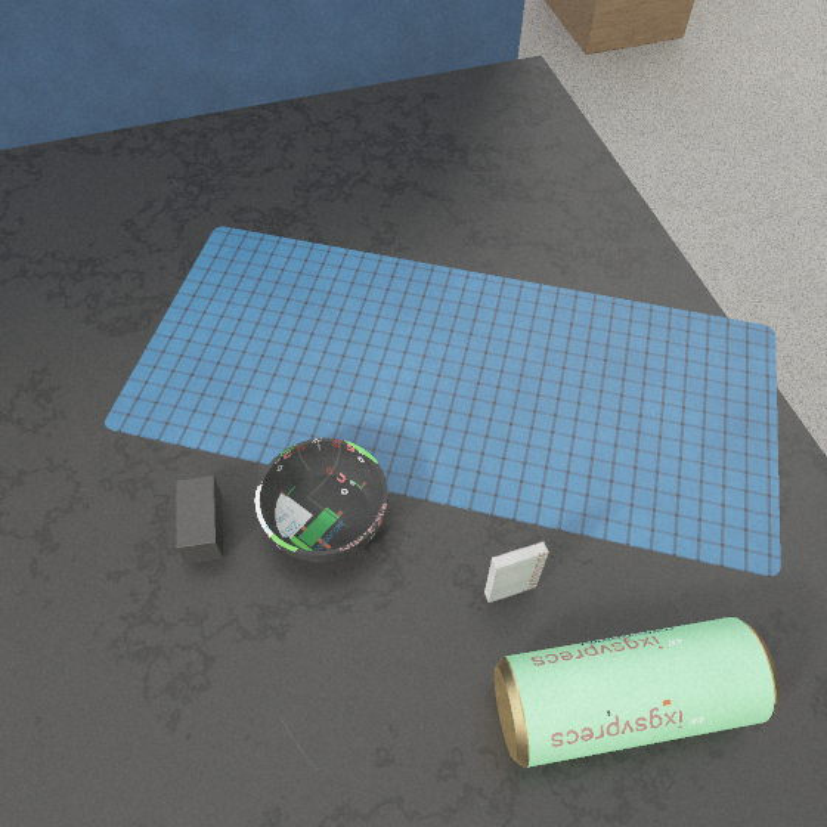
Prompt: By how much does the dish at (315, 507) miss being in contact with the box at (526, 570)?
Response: 7.0cm

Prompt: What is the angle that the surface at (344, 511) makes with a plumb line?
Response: 90°

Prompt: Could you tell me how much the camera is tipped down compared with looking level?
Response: 56°

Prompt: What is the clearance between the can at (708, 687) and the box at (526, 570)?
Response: 4.0cm

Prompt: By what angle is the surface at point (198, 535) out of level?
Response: 1°

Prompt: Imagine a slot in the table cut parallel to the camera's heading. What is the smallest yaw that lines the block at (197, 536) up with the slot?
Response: 10°

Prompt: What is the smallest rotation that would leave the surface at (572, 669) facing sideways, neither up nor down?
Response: 70°

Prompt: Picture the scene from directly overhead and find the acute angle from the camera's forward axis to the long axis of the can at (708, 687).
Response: 80°

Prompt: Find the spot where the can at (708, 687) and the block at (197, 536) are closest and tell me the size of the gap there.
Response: 17.3cm

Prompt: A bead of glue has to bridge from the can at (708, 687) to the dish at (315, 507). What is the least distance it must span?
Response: 10.1cm

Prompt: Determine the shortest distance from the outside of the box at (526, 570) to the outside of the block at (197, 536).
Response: 15.8cm

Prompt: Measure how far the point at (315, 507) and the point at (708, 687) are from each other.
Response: 24.3cm

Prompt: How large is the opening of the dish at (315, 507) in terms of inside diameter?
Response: 7.4cm

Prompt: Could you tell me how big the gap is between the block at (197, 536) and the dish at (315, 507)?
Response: 2.4cm

